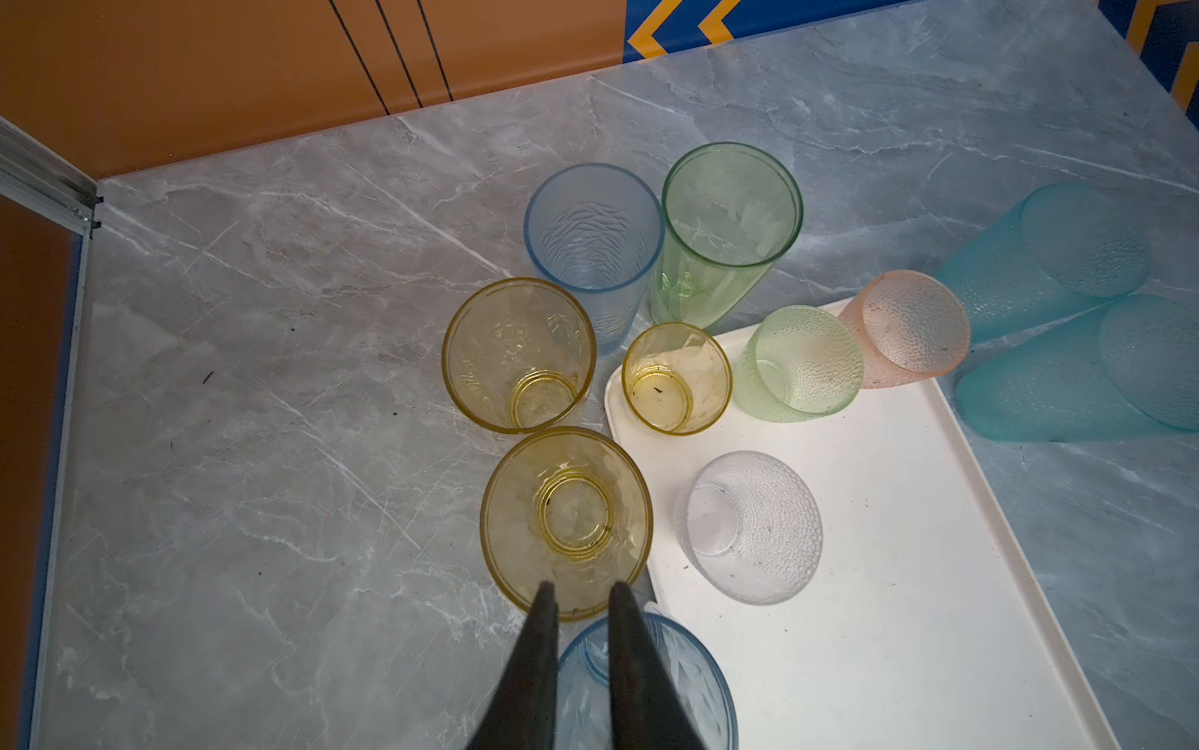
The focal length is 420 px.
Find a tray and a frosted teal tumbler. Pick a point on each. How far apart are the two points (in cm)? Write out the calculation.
Tray: pixel (918, 649), depth ~ 30.3 cm
Frosted teal tumbler: pixel (1059, 256), depth ~ 26.7 cm
Gap across the image ~ 26.3 cm
Depth gap = 30.3 - 26.7 = 3.6 cm
Distance = sqrt(gap across the image**2 + depth gap**2) = sqrt(26.3**2 + 3.6**2) = 26.5 cm
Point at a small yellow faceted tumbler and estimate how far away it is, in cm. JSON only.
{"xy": [676, 376], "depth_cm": 35.2}
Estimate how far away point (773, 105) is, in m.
0.448
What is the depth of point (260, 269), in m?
0.402
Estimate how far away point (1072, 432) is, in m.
0.282
